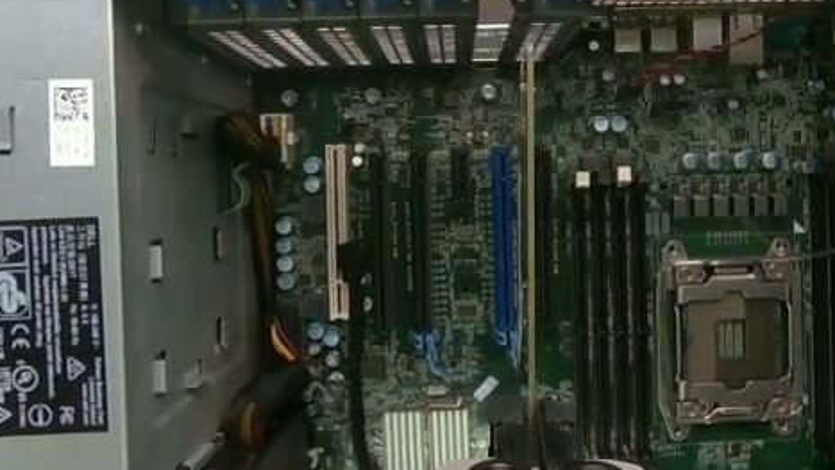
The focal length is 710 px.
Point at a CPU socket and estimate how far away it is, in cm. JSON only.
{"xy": [728, 338], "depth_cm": 35.9}
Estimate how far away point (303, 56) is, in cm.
31.8
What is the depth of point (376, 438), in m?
0.35
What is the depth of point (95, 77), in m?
0.21
